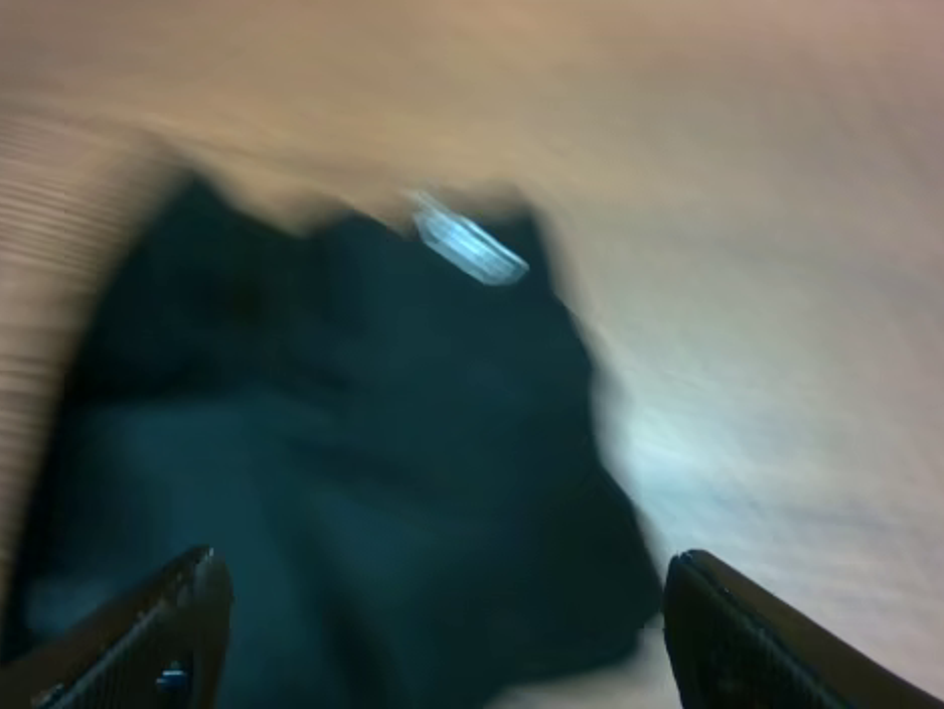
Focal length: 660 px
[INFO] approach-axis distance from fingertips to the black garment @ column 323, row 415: 167 mm
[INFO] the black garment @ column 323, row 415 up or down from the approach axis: down
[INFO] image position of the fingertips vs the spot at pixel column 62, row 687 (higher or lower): higher
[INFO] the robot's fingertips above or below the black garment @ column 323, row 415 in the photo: below
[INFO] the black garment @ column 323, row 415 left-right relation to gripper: left
